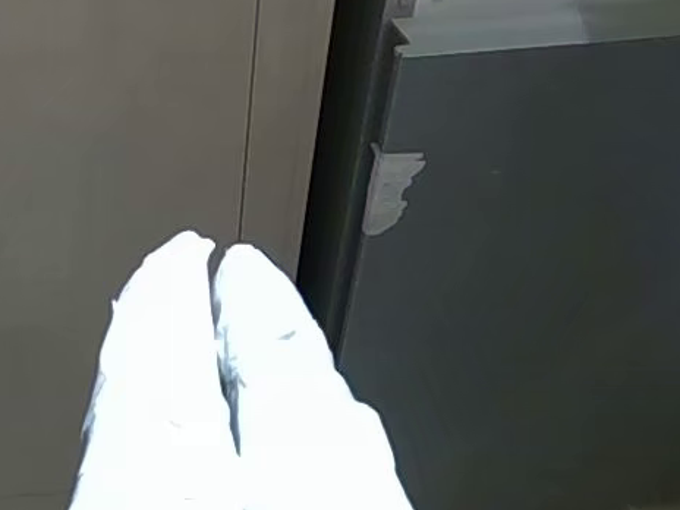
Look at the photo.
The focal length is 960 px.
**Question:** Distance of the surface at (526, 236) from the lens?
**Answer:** 1.031 metres.

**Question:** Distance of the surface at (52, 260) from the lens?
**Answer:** 0.994 metres.

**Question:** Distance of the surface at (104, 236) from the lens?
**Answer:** 0.993 metres.

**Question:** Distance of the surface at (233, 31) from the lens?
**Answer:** 0.880 metres.

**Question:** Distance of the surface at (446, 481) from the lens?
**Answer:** 1.333 metres.

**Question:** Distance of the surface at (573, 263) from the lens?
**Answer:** 1.080 metres.

